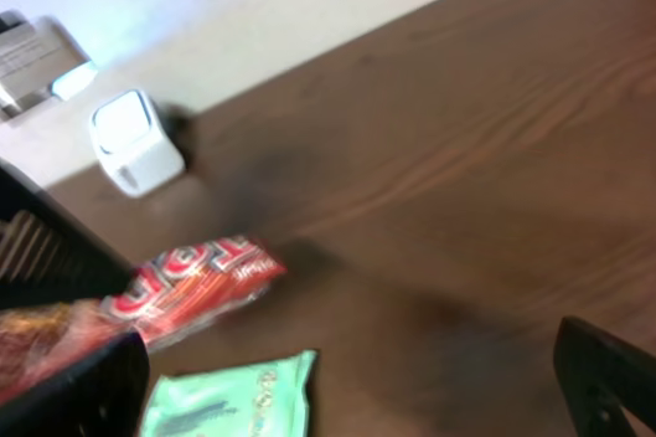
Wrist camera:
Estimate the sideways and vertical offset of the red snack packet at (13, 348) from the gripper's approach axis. 14.6 cm left, 5.6 cm down.
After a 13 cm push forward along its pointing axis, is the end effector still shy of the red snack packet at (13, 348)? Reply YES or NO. NO.
